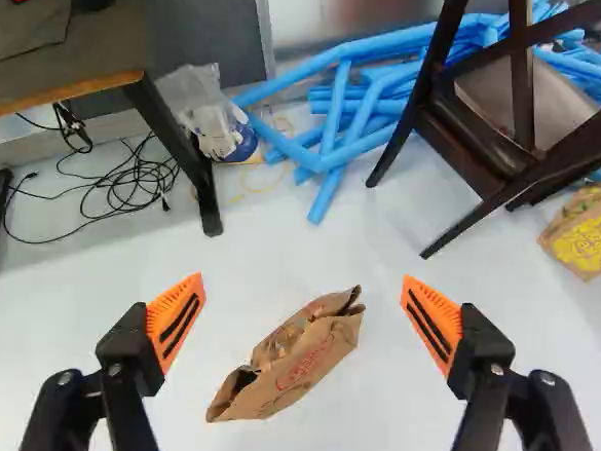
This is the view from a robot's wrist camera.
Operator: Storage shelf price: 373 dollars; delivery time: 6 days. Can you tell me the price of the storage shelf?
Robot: The storage shelf costs 373 dollars.
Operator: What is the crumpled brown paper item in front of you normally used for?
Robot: It looks like a paper bag, which is normally used for carrying or packing things.
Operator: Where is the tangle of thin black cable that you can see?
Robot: The tangled black cable is on the floor, next to the black leg at the left.
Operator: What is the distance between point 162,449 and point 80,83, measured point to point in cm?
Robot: approximately 92.8 cm
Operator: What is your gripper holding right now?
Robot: My gripper isn't holding anything; its orange fingers are open and empty.
